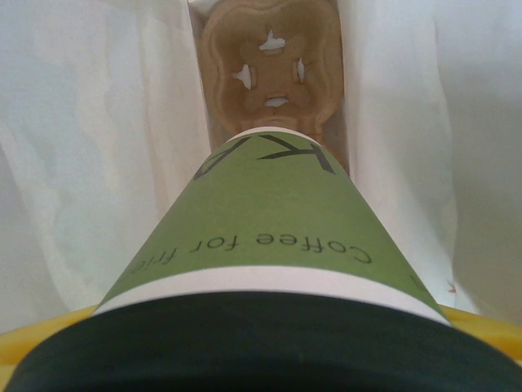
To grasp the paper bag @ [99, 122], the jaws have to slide left.
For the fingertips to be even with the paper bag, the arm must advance 25 centimeters.
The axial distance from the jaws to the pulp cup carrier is 23 centimeters.
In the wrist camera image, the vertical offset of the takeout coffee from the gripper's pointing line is 4 centimeters up.
